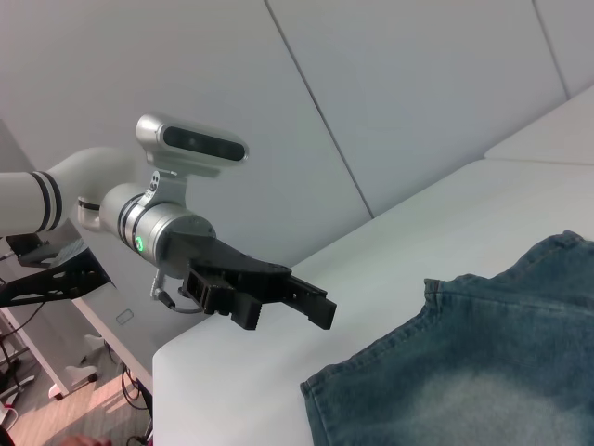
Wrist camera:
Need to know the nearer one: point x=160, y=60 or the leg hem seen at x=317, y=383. Looks like the leg hem seen at x=317, y=383.
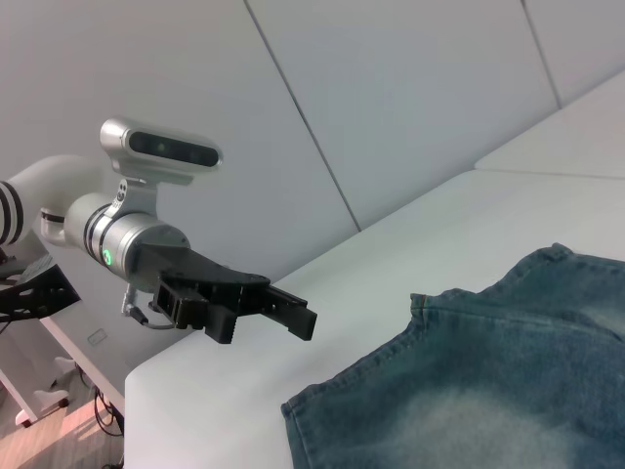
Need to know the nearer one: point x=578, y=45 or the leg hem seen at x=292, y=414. Looks like the leg hem seen at x=292, y=414.
